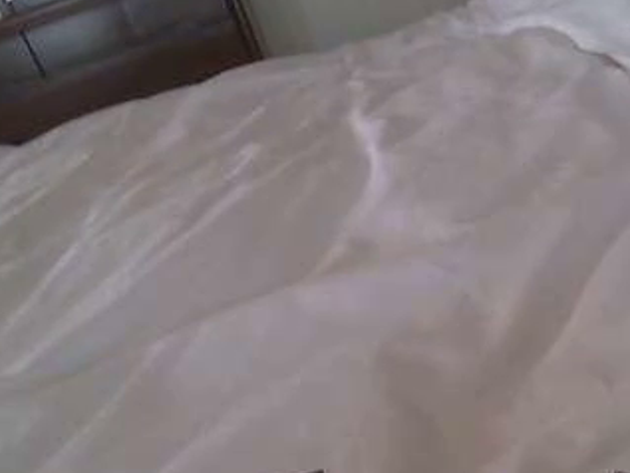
From the camera, how far is point column 384, row 126? I need it in m.
Answer: Looks like 0.743 m.
With point column 577, row 428 as zero, what's the depth of point column 473, row 338? I need it in m.
Answer: Roughly 0.075 m farther from the camera.
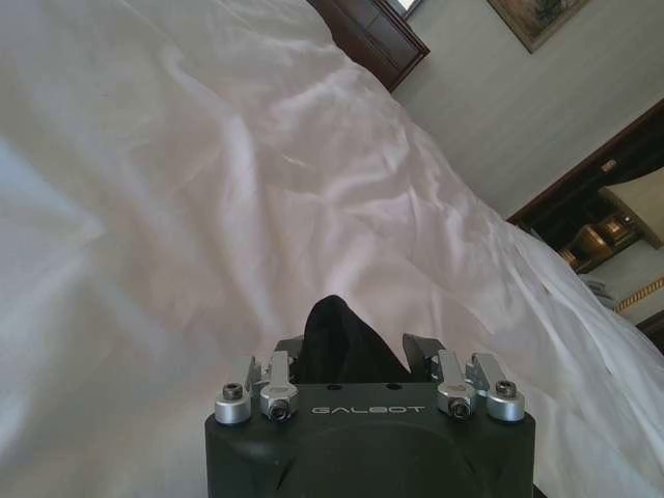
From the camera, how far is point column 584, row 460? I need it in m.
Answer: Looks like 0.420 m.
